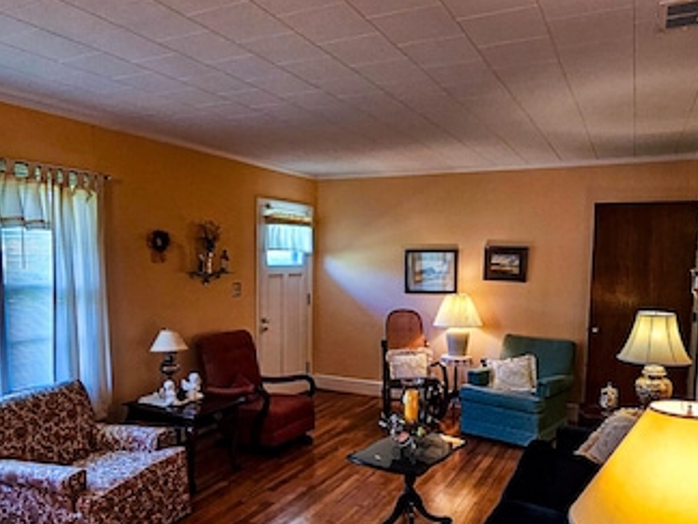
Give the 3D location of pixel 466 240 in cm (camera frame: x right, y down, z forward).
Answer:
(127, -19, 629)

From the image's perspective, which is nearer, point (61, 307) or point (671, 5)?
point (671, 5)

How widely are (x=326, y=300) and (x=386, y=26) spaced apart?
186 inches

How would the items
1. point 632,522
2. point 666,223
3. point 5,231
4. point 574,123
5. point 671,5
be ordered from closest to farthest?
point 632,522 → point 671,5 → point 5,231 → point 574,123 → point 666,223

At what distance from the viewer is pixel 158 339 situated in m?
4.34

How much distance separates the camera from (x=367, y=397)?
21.9 feet

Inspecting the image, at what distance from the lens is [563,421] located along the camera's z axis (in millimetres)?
5348

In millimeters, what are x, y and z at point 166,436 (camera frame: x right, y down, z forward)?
(-1138, 1116, 3582)

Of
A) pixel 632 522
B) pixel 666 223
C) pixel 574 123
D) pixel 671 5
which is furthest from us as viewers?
pixel 666 223

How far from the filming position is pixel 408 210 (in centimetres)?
660

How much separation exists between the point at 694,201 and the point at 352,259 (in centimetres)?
353

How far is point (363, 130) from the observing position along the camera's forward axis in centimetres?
453

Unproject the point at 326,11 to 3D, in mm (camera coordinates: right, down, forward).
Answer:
(-86, -975, 2428)

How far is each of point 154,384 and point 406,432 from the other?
226 centimetres

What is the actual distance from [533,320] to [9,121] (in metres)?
4.81

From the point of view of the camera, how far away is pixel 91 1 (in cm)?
235

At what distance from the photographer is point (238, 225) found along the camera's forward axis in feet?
18.5

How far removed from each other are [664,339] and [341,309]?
4.19m

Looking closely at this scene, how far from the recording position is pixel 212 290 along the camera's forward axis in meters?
5.30

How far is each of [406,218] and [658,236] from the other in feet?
8.34

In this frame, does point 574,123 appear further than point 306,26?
Yes

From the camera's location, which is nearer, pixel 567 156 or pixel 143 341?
pixel 143 341

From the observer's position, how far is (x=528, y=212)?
6005 mm
